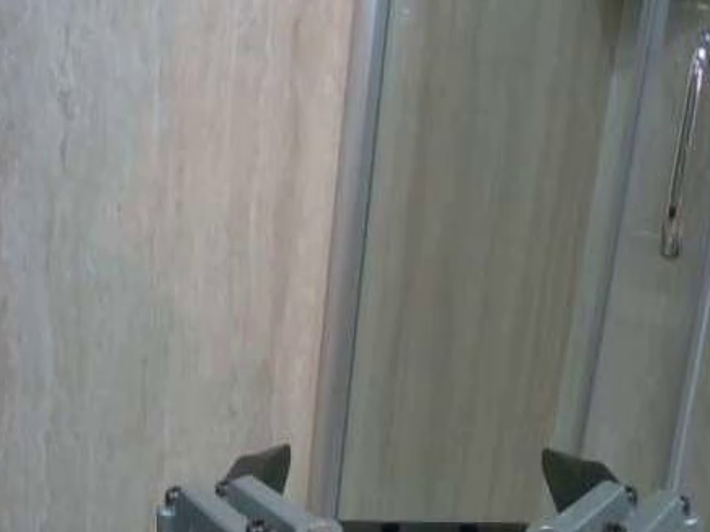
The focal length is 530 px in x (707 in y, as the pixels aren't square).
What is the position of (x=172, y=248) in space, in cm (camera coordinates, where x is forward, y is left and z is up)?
(60.0, 20.0, 1.4)

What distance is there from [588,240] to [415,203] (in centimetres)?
22.6

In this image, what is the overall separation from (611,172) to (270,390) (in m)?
0.47

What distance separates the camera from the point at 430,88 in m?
0.66

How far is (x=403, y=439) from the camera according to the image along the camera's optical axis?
0.69 metres

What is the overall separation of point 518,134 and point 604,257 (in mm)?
137

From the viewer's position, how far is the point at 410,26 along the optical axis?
0.68m

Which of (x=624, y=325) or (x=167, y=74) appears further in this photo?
(x=167, y=74)

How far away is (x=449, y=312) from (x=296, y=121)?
0.26 meters

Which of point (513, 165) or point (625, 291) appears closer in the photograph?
point (625, 291)

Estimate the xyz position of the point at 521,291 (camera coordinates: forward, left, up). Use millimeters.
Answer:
(565, -181, -20)

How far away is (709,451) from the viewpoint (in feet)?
3.70

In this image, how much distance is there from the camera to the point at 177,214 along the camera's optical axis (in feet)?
1.96

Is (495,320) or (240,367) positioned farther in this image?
(240,367)

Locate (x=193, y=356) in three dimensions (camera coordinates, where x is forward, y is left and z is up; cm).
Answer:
(63.7, 18.9, -8.0)

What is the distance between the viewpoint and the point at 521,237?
56.5cm

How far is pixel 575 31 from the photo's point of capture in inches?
20.51

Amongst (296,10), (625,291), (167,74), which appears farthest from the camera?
(296,10)

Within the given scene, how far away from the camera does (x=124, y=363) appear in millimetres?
585

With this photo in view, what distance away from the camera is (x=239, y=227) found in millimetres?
651

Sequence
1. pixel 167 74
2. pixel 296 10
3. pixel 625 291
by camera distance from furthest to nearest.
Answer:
pixel 296 10 > pixel 167 74 > pixel 625 291

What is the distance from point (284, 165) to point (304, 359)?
0.21 metres

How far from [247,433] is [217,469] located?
0.05m
